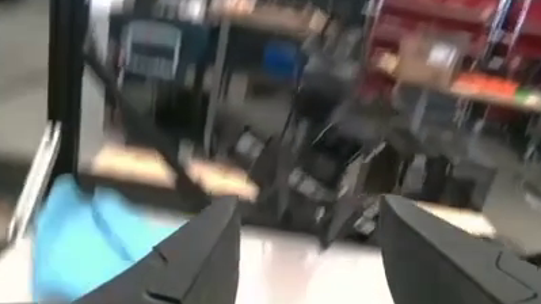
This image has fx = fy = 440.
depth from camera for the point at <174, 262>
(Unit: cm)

I'd estimate 7.1 cm.

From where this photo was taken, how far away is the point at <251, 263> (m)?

It's 0.594 m away.

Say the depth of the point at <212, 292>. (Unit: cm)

The point at <212, 292> sits about 8.0 cm away.

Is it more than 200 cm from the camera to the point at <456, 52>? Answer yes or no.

Yes

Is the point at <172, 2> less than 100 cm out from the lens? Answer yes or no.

No

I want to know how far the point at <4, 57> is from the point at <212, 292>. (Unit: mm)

Around 4241 mm.

